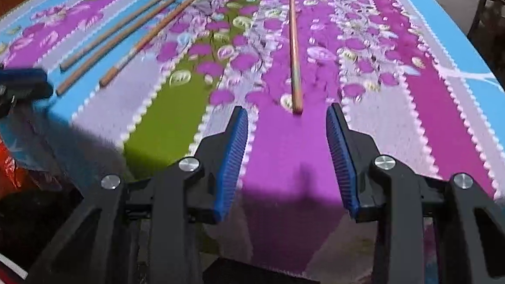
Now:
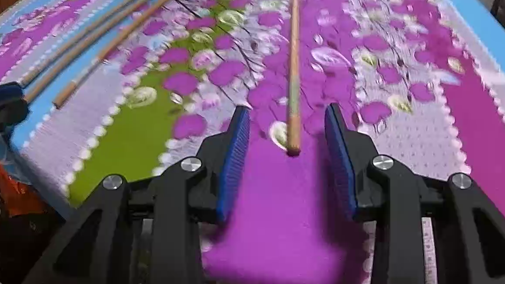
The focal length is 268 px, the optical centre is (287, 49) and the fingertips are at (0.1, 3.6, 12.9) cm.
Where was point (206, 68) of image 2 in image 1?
[228, 58]
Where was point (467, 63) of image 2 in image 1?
[428, 61]
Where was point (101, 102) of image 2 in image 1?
[144, 81]
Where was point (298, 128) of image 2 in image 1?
[301, 97]
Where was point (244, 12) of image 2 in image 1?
[252, 18]
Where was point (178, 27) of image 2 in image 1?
[199, 27]
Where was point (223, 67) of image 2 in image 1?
[241, 57]
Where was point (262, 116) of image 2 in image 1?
[273, 90]
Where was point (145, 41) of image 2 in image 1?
[173, 37]
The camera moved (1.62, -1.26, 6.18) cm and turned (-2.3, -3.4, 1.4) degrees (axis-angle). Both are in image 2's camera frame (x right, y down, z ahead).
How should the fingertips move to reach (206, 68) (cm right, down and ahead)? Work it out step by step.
Same point in image 1: (228, 58)
Lens distortion: small
Corrected for the turn = (228, 58) rotated by (2.3, 3.4, -1.4) degrees = (245, 48)
Parallax in x = 245 - 206 = 39 px
Pixels from centre = 245 - 287 = -42 px
Depth = (focal length × move right - pixels from centre × move ahead) / parallax = (268 × 1.62 - (-42) × 6.18) / 39 = (434.16 - (-259.56)) / 39 = 693.72 / 39 = 17.8 cm
Right of the camera ≈ -5.6 cm
Down from the camera ≈ 1.3 cm
Offset = (right, down, depth) - fingertips = (-5.6, 1.3, 17.8) - (0.1, 3.6, 12.9) = (-5.7, -2.3, 4.9) cm
Is that point where the fingertips would close? no
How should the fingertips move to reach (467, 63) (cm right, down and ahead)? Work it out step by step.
Same point in image 1: (428, 61)
Lens distortion: too large to triangulate
Estimated depth ≈ 18.1 cm
Right of the camera ≈ 14.6 cm
Down from the camera ≈ 1.1 cm
Offset = (right, down, depth) - fingertips = (14.6, 1.1, 18.1) - (0.1, 3.6, 12.9) = (14.5, -2.5, 5.2) cm
Is that point where the fingertips would close? no
